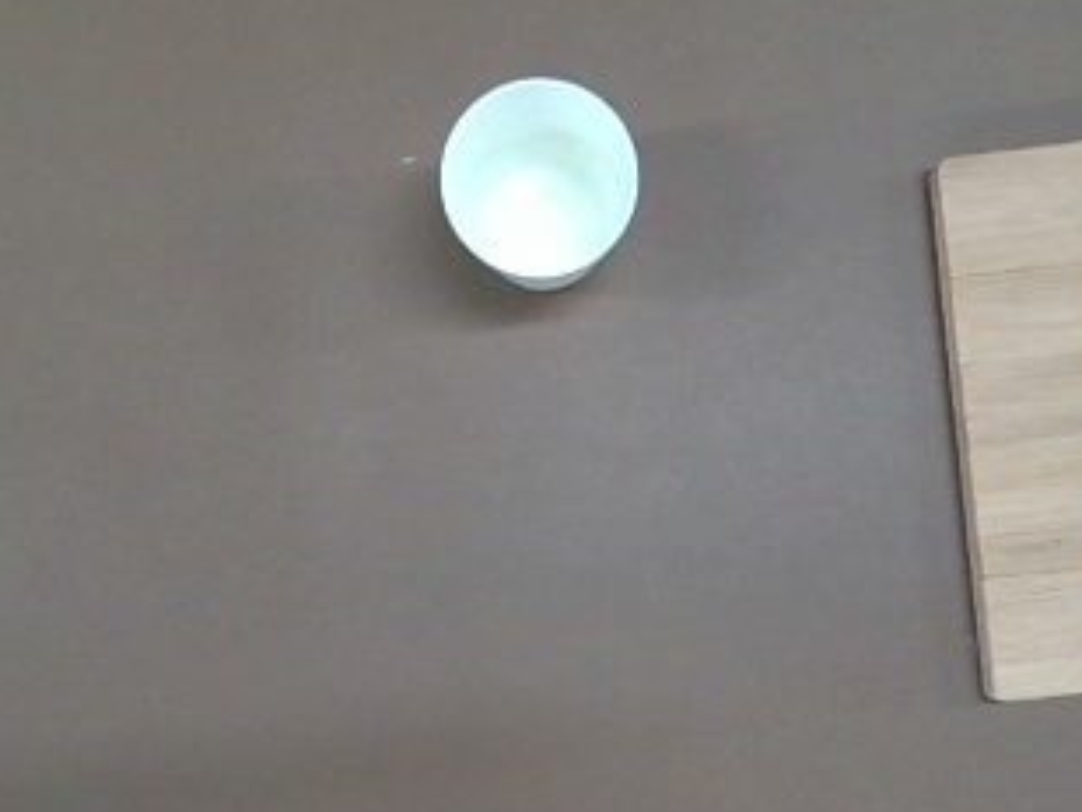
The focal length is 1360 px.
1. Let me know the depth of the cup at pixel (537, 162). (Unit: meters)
0.584
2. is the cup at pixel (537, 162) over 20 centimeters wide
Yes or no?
no
